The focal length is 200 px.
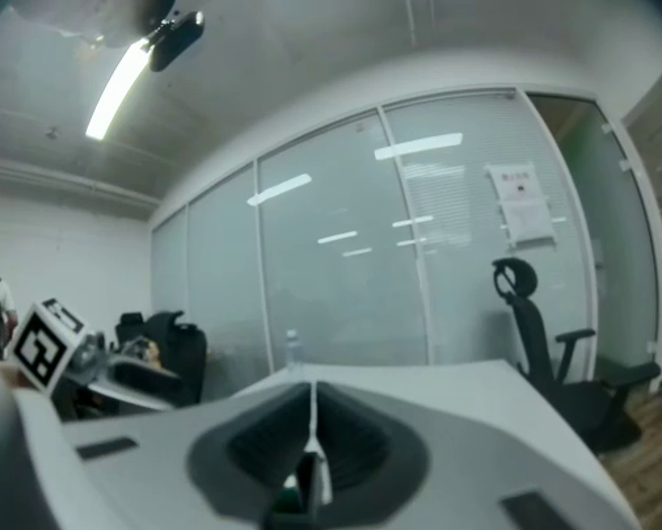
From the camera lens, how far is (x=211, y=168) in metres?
1.842

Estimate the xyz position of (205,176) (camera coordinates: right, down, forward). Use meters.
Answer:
(-1.372, -1.024, 1.870)

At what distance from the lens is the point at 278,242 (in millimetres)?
1403

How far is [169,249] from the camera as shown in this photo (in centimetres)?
200.1

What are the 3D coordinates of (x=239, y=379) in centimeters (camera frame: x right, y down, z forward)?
(-78.5, 98.2, 140.5)

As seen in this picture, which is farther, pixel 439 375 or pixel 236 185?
pixel 236 185

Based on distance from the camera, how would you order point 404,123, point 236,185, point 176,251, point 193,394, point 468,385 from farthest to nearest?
point 176,251 > point 236,185 > point 404,123 > point 193,394 > point 468,385

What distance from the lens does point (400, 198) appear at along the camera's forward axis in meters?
1.132

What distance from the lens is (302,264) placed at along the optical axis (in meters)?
1.312

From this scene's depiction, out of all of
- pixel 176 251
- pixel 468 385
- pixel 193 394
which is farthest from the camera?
pixel 176 251

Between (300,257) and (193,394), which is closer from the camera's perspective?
(193,394)

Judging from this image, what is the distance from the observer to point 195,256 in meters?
1.755

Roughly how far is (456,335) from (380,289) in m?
0.493

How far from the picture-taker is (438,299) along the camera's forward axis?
99.5 centimetres

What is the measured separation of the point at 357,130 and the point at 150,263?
313.0cm

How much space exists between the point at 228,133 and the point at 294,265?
1781mm

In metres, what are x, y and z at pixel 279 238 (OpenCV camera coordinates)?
(-0.371, -0.201, 1.404)

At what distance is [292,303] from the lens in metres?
1.304

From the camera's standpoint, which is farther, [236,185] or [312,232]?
[236,185]

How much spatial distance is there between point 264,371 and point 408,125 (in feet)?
6.721

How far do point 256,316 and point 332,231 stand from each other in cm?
85.4

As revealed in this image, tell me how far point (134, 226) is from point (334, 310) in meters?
3.281

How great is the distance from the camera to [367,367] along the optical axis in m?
0.807
